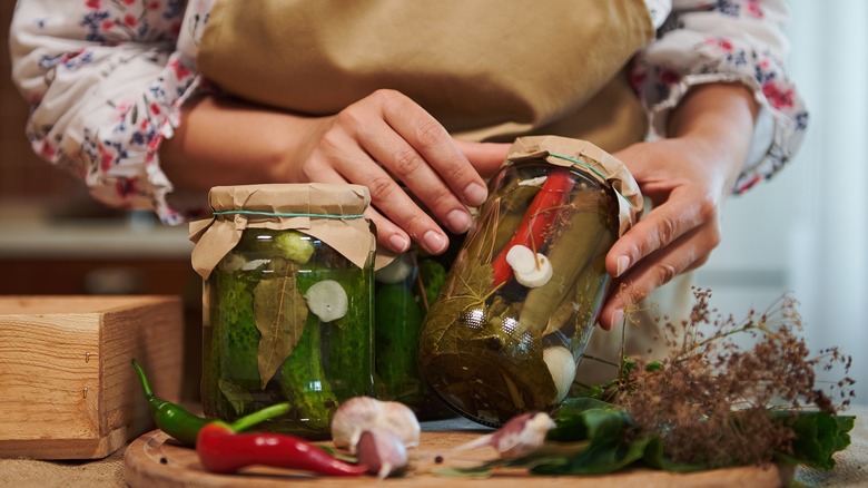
**Question:** Judging true size rather than image size, which is larger, the red chili pepper at (x=265, y=452) or the garlic clove in jar at (x=560, y=368)?
**Answer:** the red chili pepper

**Question:** How wide does the hand have to open to take the garlic clove at (x=515, y=436)? Report lengths in inches.
**Answer:** around 0.8 in

**Question:** Do you know how wide the garlic clove in jar at (x=560, y=368) is? Report lengths in inches.
**Answer:** around 0.7 in

